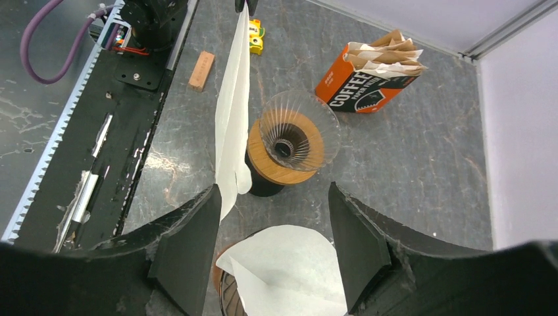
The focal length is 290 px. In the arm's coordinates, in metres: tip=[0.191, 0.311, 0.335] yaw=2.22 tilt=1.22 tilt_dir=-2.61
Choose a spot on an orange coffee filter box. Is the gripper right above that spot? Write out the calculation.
Orange coffee filter box: at (374, 68)
Going straight down, the gripper lands at: (213, 231)
Gap right in the picture ≈ 0.218 m
Gap up in the picture ≈ 0.243 m
Picture right, in the arm's axes = (cos(yaw), sin(yaw)) = (cos(2.22), sin(2.22)) = (-0.605, 0.797)
Picture up, in the arm's axes = (-sin(yaw), cos(yaw)) = (-0.797, -0.605)
Move = gap right × picture right + gap up × picture up = 0.218 × (-0.605, 0.797) + 0.243 × (-0.797, -0.605) = (-0.326, 0.027) m
Goal = tip + move = (0.191, 0.311) + (-0.326, 0.027) = (-0.135, 0.338) m
Length of the move = √((-0.326)² + 0.027²) = 0.327 m
Lined up (within 0.02 m)? 0.327 ≥ 0.02, so no
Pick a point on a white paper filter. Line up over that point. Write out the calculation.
White paper filter: at (233, 179)
Going straight down, the gripper lands at: (213, 231)
Gap right in the picture ≈ -0.020 m (measured parallel to the ground, though from here the point appears right of the landing spot)
Gap up in the picture ≈ 0.008 m
Picture right, in the arm's axes = (cos(yaw), sin(yaw)) = (cos(2.22), sin(2.22)) = (-0.605, 0.797)
Picture up, in the arm's axes = (-sin(yaw), cos(yaw)) = (-0.797, -0.605)
Move = gap right × picture right + gap up × picture up = -0.020 × (-0.605, 0.797) + 0.008 × (-0.797, -0.605) = (0.006, -0.021) m
Goal = tip + move = (0.191, 0.311) + (0.006, -0.021) = (0.197, 0.290) m
Length of the move = √(0.006² + (-0.021)²) = 0.022 m
Lined up already (within 0.02 m)? 0.022 ≥ 0.02, so no
